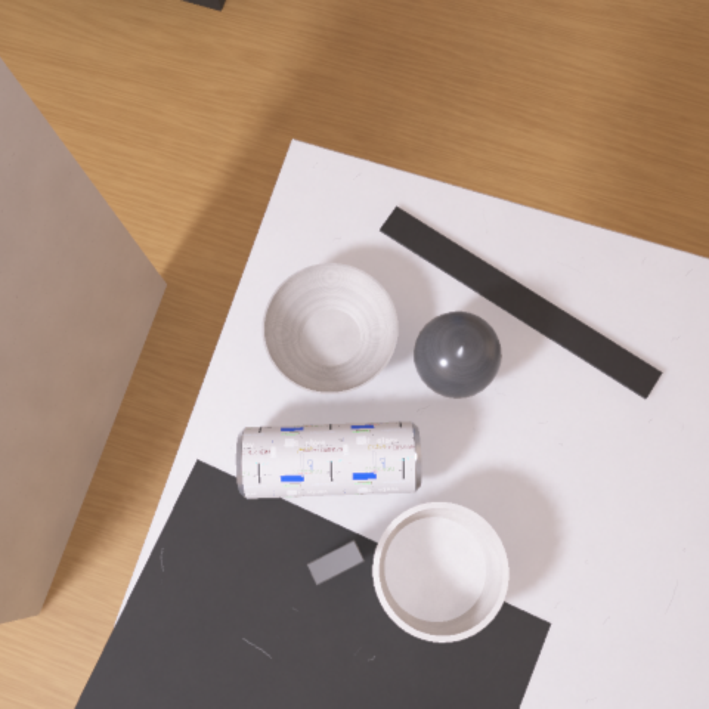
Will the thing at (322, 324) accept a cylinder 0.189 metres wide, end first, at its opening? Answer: no
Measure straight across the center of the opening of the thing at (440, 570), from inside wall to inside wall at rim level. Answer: 0.087 metres
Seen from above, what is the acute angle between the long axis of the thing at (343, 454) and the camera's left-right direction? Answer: 2°
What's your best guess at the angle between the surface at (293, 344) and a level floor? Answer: 40°
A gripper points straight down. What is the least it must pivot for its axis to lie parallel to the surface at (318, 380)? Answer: 43°
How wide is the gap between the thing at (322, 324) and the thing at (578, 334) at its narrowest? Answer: 0.054 metres
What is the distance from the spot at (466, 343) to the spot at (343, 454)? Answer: 0.119 metres
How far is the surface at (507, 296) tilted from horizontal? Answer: 0°
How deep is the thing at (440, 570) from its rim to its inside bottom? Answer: 0.041 metres
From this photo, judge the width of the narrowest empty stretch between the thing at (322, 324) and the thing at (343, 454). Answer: 0.022 metres
